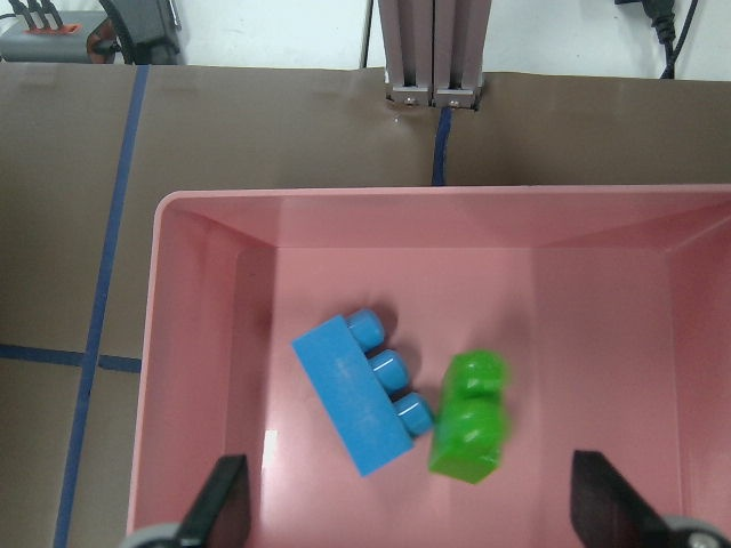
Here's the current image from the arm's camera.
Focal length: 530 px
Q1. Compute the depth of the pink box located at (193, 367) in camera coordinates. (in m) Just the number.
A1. 0.333

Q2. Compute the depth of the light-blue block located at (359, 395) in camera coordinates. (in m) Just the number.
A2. 0.335

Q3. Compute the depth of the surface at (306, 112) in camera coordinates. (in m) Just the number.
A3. 0.411

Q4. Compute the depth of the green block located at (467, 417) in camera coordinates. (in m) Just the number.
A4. 0.301

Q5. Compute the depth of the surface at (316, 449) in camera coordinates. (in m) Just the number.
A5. 0.366

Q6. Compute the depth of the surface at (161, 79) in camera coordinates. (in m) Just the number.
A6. 0.430

